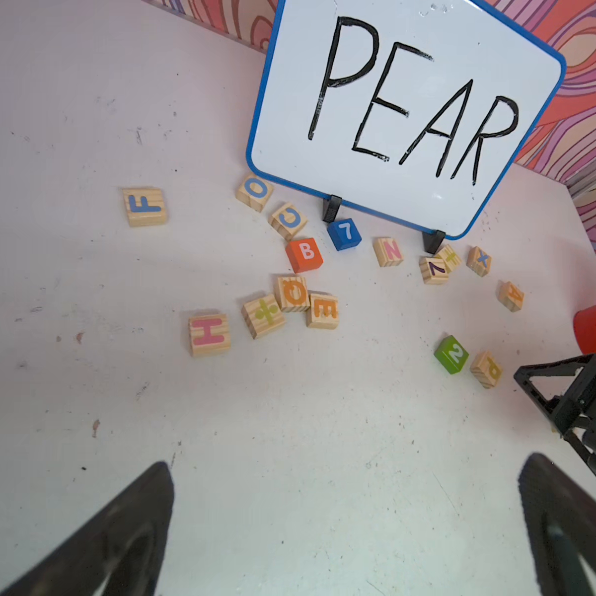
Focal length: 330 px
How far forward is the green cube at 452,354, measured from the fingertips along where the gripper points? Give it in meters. 0.244m
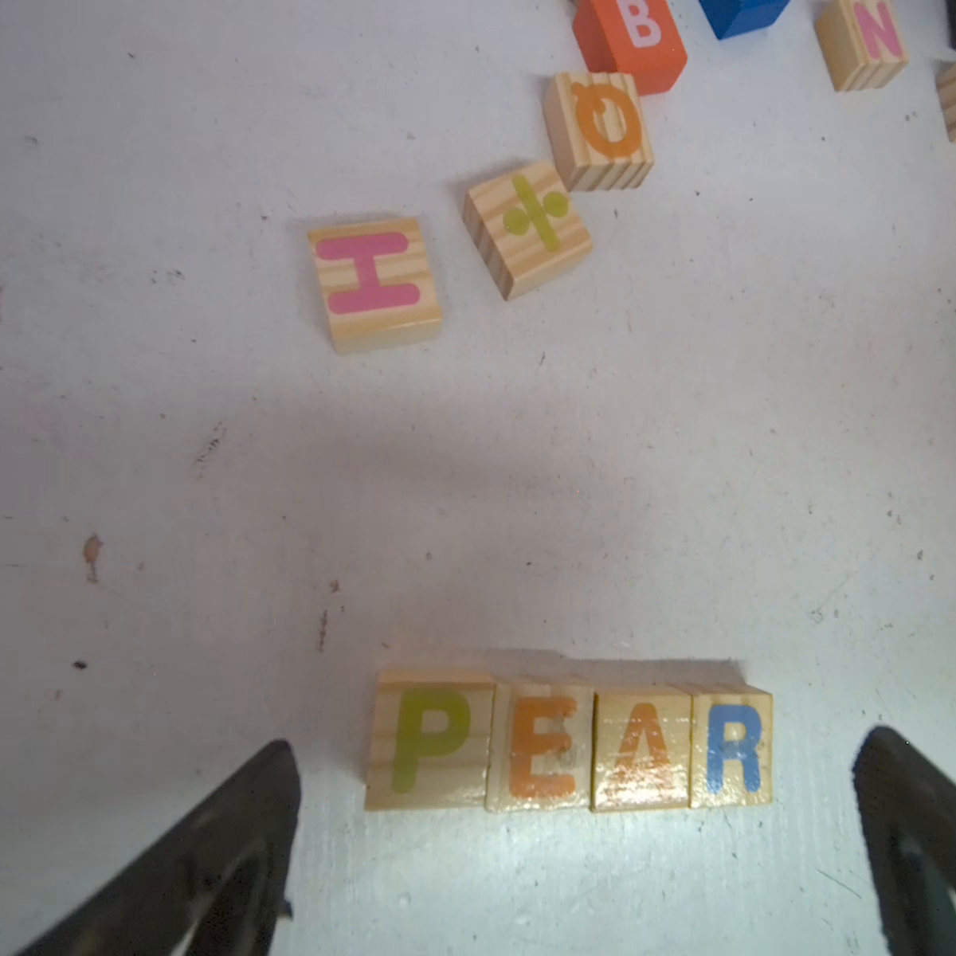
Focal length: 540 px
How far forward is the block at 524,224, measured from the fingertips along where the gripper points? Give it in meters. 0.112m
